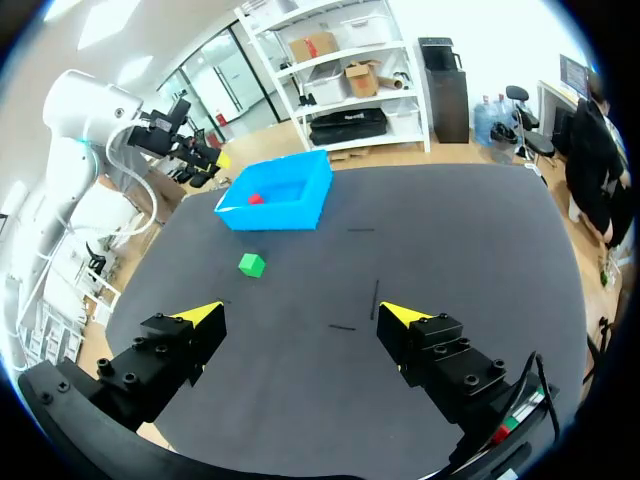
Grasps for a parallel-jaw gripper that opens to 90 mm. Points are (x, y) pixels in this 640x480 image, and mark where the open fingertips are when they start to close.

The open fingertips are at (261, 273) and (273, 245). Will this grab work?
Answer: No

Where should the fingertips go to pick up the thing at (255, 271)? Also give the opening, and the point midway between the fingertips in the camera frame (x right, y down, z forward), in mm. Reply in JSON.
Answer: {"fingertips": [[247, 282], [261, 255]], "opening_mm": 58, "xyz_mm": [-96, 63, 368]}

